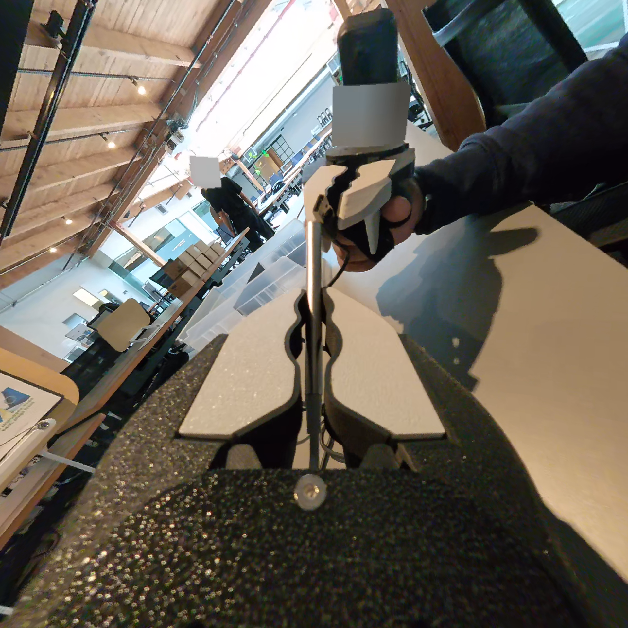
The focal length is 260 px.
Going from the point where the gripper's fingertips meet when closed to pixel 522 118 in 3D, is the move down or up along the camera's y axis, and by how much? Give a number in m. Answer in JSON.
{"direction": "up", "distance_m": 0.182}

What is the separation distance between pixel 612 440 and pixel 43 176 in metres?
6.608

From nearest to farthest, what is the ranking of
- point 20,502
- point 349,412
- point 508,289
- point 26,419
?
point 349,412, point 508,289, point 26,419, point 20,502

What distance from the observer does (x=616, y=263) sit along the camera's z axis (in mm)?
186

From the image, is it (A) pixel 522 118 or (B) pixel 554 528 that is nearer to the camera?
(B) pixel 554 528

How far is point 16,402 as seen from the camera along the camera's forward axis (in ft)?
1.256

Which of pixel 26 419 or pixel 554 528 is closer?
pixel 554 528

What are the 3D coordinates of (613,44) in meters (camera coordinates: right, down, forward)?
(2.246, -2.020, 1.978)

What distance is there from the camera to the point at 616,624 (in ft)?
0.325

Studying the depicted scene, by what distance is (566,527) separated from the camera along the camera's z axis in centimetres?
12.2

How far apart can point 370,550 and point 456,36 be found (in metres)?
1.210

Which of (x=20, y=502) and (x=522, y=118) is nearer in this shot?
(x=522, y=118)

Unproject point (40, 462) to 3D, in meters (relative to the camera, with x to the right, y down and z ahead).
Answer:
(-1.563, 0.851, 1.505)

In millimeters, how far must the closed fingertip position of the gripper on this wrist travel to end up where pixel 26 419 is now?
502

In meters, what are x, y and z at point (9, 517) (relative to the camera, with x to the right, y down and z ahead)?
(-1.281, 0.858, 1.109)

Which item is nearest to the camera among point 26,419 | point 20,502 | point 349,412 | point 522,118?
point 349,412

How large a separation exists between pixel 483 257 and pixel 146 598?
32.6cm

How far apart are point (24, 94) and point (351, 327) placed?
531.5cm

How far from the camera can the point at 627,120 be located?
225 millimetres

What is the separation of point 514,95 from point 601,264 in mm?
996

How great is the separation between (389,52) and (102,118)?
19.737 feet

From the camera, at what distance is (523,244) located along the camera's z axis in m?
0.252

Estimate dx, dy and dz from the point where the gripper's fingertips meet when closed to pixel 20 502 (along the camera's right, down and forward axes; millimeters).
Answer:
(-1304, 850, 1027)

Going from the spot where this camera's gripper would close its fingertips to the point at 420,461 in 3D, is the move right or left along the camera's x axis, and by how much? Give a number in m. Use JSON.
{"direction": "right", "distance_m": 0.024}

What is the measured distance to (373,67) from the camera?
20.7 cm

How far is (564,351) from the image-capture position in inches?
6.69

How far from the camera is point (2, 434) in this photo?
0.359 meters
